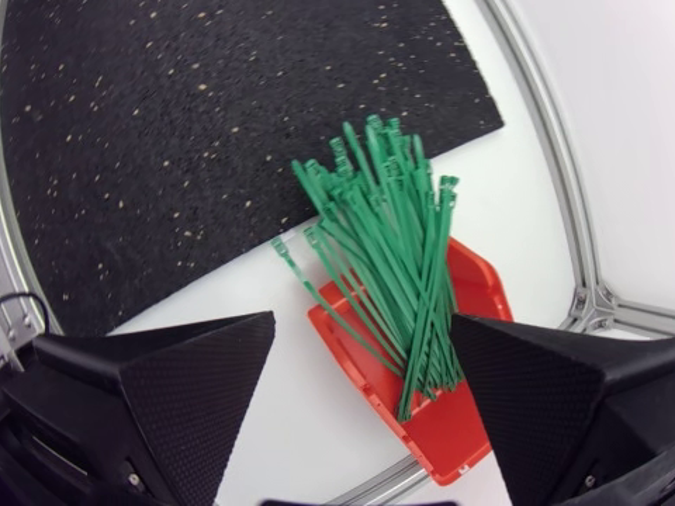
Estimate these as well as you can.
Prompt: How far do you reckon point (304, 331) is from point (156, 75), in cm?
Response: 30.4 cm.

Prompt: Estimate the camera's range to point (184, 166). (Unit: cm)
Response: 26.6 cm.

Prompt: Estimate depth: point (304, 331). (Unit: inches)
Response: 12.7 in.

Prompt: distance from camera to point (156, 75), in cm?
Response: 24.5 cm.

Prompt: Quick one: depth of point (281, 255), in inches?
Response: 9.3 in.

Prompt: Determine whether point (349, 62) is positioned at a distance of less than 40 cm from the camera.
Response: Yes.

